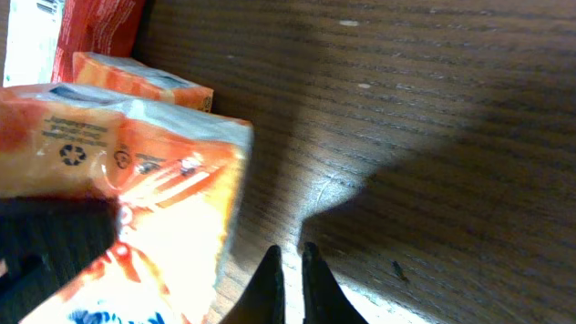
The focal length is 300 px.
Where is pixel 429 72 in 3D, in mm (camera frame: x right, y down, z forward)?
(36, -23, 74)

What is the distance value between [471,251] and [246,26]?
0.096 m

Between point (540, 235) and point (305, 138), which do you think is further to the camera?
point (305, 138)

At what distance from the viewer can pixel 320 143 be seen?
0.093 metres

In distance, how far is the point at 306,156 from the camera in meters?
0.097

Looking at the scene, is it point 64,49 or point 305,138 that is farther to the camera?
point 64,49

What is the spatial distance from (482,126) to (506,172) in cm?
1.2

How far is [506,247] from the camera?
7.1 cm

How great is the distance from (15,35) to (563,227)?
8.86 inches

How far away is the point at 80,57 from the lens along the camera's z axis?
11.0 centimetres

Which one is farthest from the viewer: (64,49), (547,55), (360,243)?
(64,49)

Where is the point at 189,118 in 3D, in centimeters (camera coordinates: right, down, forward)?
(-2.4, -1.0, 7.1)

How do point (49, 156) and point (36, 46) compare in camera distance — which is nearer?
point (49, 156)

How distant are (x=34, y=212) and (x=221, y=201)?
3.9cm

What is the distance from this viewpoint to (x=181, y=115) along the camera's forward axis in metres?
0.071

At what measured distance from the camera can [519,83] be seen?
65 millimetres

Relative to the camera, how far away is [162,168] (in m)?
0.066

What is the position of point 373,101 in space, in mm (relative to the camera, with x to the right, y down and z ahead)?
(24, -17, 82)

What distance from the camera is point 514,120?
6.7 cm

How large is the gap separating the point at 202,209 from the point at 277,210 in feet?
0.133

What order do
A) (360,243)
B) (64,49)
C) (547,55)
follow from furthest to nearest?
(64,49) > (360,243) > (547,55)

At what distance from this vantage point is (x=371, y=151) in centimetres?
8.5

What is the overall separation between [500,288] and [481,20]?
0.065 meters
